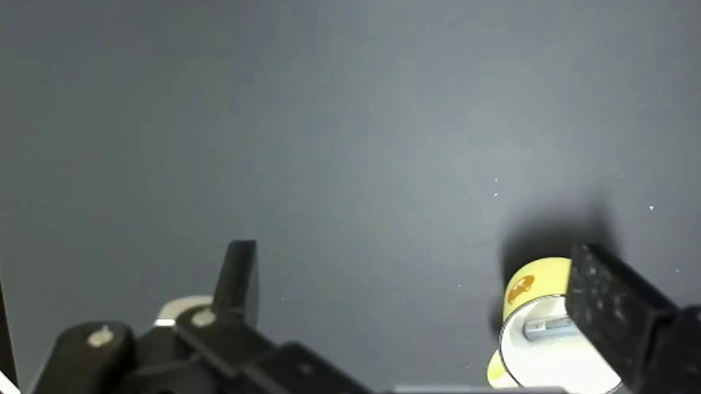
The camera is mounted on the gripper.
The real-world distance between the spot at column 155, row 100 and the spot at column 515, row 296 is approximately 38.4 cm.
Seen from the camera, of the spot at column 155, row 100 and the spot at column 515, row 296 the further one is the spot at column 155, row 100.
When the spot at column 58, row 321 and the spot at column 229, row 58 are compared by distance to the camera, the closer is the spot at column 229, row 58.
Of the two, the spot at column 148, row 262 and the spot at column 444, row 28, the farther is the spot at column 148, row 262.
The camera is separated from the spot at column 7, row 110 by 61.5 cm.
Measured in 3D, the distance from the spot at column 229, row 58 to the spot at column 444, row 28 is 19.7 cm.
